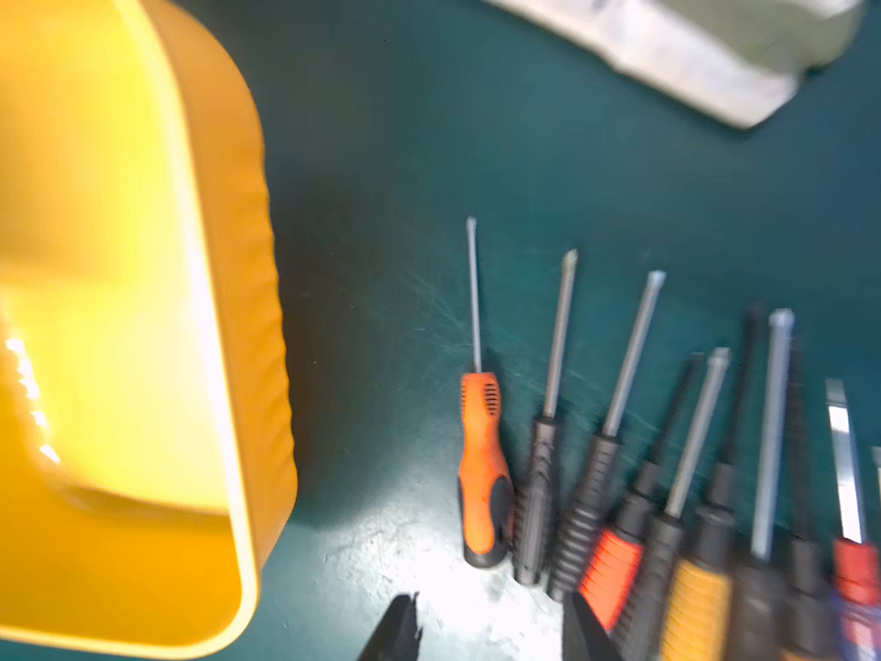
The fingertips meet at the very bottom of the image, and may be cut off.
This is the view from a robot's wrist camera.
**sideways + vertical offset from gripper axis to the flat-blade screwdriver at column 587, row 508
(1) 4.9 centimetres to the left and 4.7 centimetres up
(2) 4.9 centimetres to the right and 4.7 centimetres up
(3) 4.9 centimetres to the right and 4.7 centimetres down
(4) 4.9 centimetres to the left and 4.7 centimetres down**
(3)

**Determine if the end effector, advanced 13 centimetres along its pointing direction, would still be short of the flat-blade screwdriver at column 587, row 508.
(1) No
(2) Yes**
(1)

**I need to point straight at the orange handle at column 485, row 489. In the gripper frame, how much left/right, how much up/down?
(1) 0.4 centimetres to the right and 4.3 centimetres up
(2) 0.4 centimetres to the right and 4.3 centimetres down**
(2)

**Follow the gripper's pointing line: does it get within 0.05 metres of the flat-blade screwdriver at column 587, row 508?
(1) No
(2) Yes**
(1)

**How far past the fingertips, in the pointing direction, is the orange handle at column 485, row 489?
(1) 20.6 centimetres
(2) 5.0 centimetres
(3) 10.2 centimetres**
(3)

